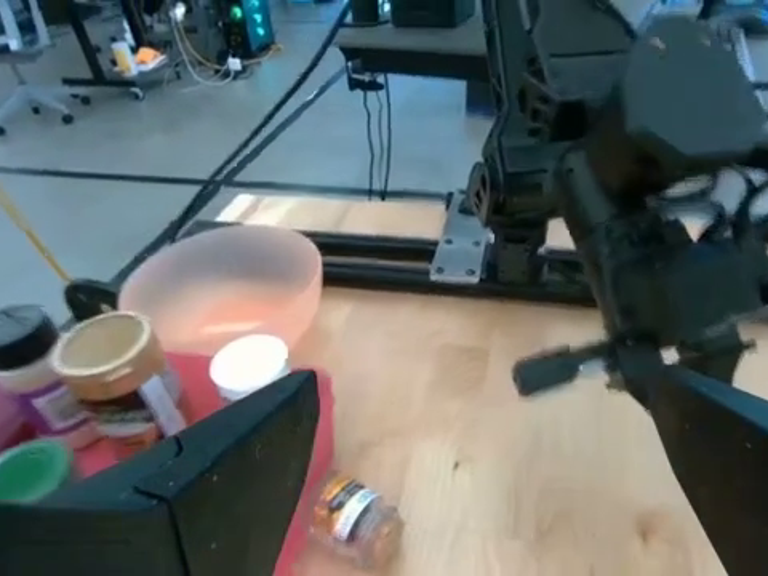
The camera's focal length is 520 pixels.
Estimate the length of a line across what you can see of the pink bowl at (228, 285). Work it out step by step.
True size ≈ 17.0 cm
Edge pixels: (122, 290), (320, 290)
Size in the image = 320 − 122 = 198 px
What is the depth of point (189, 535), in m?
0.062
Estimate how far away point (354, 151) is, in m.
2.838
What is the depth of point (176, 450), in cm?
7.0
